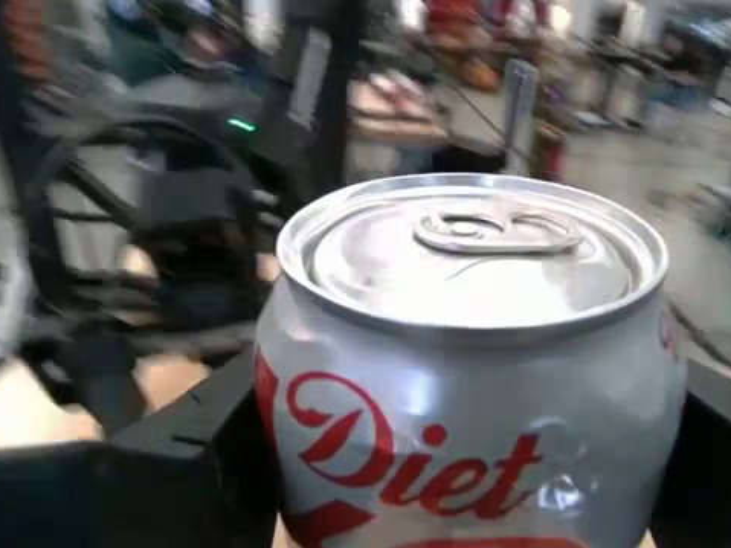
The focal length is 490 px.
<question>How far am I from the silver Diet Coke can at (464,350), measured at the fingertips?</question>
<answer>5.2 centimetres.</answer>
